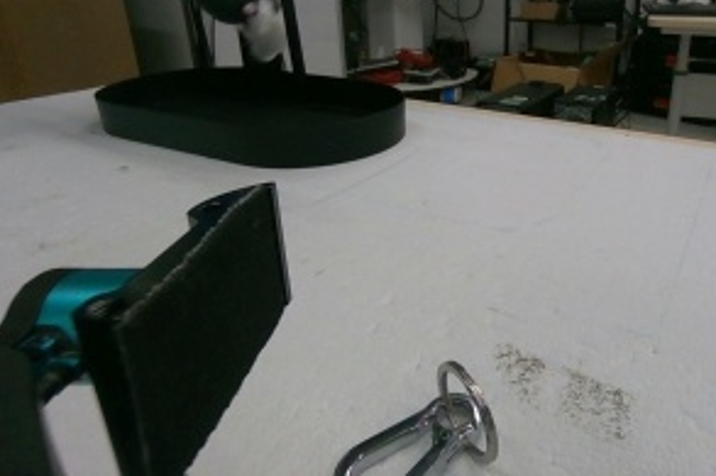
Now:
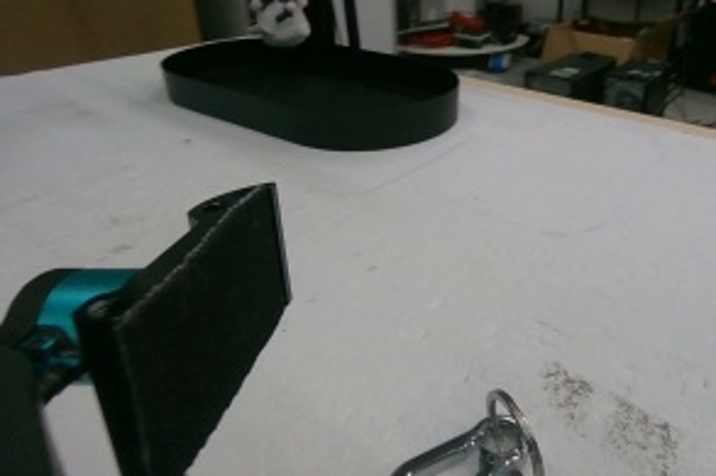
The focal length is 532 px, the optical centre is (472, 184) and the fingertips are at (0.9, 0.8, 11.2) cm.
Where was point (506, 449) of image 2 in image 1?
[460, 424]
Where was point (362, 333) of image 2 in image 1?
[310, 331]
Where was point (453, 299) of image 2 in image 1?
[403, 294]
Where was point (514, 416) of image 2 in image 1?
[465, 384]
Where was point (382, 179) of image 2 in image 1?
[329, 191]
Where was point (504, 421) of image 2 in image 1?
[457, 398]
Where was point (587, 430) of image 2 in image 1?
[541, 403]
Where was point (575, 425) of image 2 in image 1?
[529, 400]
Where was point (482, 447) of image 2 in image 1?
[435, 424]
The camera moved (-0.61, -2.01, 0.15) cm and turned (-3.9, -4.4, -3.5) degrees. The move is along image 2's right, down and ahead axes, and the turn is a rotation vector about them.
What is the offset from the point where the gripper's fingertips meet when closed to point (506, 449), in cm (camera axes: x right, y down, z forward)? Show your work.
In image 1: (460, 424)
Lens distortion: small
With the camera's turn undone = (460, 424) rotated by (3.9, 4.4, 3.5) degrees = (487, 382)
Disparity in y = 382 - 449 = -67 px
Pixels from centre = 382 - 184 = 198 px
Depth = (focal length * move down - pixels from centre * move ahead) / disparity = (532 * (-2.01) - 198 * 0.15) / (-67) = (-1069.32 - 29.7) / (-67) = -1099.02 / (-67) = 16.4 cm
Right of the camera = (x - centre x) * depth / focal length = (506 - 472) * 16.4 / 532 = 1.0 cm
Down from the camera = (y - centre y) * depth / focal length = (449 - 184) * 16.4 / 532 = 8.2 cm
Offset = (right, down, depth) - fingertips = (1.0, 8.2, 16.4) - (0.9, 0.8, 11.2) = (0.1, 7.4, 5.2) cm
Between the fingers? no
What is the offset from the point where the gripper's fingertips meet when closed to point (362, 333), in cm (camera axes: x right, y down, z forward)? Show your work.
In image 1: (310, 331)
Lens distortion: small
With the camera's turn undone = (310, 331) rotated by (3.9, 4.4, 3.5) degrees = (349, 282)
Disparity in y = 282 - 333 = -51 px
Pixels from centre = 282 - 184 = 98 px
Depth = (focal length * move down - pixels from centre * move ahead) / disparity = (532 * (-2.01) - 98 * 0.15) / (-51) = (-1069.32 - 14.7) / (-51) = -1084.02 / (-51) = 21.3 cm
Right of the camera = (x - centre x) * depth / focal length = (362 - 472) * 21.3 / 532 = -4.4 cm
Down from the camera = (y - centre y) * depth / focal length = (333 - 184) * 21.3 / 532 = 6.0 cm
Offset = (right, down, depth) - fingertips = (-4.4, 6.0, 21.3) - (0.9, 0.8, 11.2) = (-5.3, 5.2, 10.1) cm
Between the fingers? no
